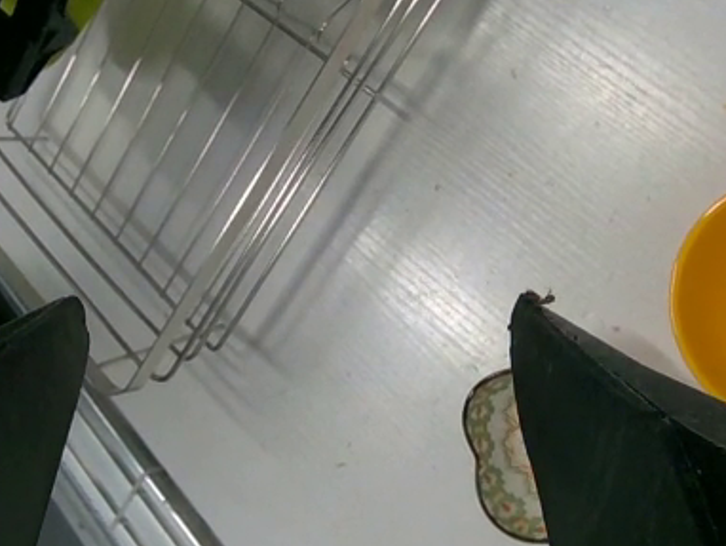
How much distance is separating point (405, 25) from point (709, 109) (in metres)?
0.174

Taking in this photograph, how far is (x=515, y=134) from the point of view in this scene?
1.344ft

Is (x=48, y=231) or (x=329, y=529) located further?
(x=48, y=231)

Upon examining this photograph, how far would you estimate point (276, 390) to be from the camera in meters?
0.488

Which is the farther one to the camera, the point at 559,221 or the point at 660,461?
the point at 559,221

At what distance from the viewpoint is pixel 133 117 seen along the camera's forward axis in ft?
1.781

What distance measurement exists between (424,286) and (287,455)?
0.145m

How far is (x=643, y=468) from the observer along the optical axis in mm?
89

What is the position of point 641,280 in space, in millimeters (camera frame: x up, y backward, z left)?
(-3, -382, -139)

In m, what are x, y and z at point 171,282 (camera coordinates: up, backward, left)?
(-0.007, -0.528, 0.136)

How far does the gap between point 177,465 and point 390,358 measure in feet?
0.615

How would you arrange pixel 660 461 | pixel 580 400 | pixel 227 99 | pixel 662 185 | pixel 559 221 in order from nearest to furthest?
1. pixel 660 461
2. pixel 580 400
3. pixel 662 185
4. pixel 559 221
5. pixel 227 99

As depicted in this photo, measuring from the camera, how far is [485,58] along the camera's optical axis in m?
0.416

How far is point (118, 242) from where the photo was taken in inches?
21.71

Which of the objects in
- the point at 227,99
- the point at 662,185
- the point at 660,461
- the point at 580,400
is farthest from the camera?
the point at 227,99

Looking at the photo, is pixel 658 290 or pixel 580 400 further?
pixel 658 290

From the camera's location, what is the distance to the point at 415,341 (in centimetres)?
44.1

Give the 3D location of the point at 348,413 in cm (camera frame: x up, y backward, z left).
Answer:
(-8.5, -46.3, 0.9)

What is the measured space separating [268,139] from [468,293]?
0.550ft

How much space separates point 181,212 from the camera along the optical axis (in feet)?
1.716

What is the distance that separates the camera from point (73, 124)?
572 mm

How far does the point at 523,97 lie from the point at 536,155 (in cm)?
3.2

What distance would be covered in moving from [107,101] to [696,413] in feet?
1.775
